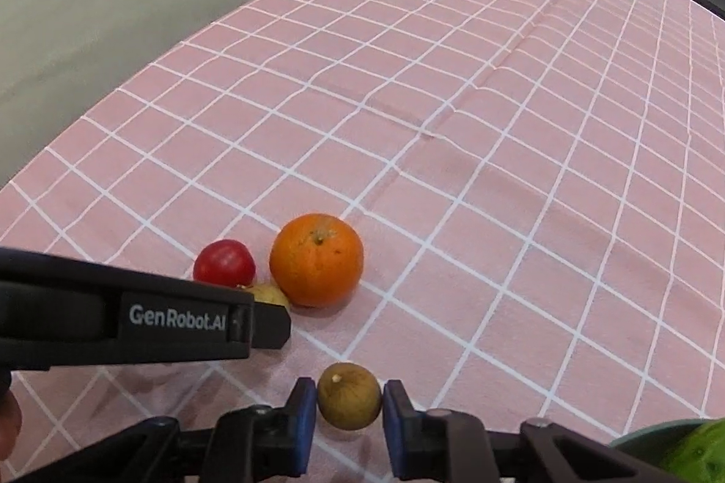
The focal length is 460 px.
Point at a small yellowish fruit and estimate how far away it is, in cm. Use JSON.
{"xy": [349, 393], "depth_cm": 14.3}
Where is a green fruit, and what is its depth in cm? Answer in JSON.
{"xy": [719, 457], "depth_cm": 9.3}
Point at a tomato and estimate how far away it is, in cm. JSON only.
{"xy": [227, 263], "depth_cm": 20.9}
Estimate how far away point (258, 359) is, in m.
0.210
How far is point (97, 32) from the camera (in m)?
0.374
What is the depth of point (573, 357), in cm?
21.1
